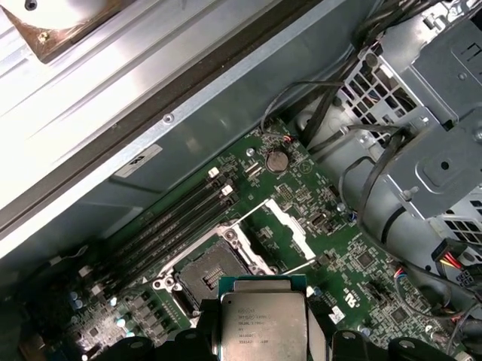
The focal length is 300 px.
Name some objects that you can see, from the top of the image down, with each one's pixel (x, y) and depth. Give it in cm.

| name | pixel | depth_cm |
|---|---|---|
| black cable | [394, 13] | 20.9 |
| black cable | [273, 102] | 25.2 |
| black cable | [391, 129] | 25.1 |
| black cable | [396, 141] | 21.7 |
| black RAM slot | [204, 188] | 28.4 |
| green computer motherboard | [263, 205] | 28.4 |
| black cable | [400, 210] | 28.3 |
| black RAM slot | [155, 241] | 28.3 |
| black cable | [440, 268] | 25.8 |
| black cable | [398, 290] | 26.3 |
| metal CPU socket | [260, 326] | 14.2 |
| black cable | [459, 326] | 26.2 |

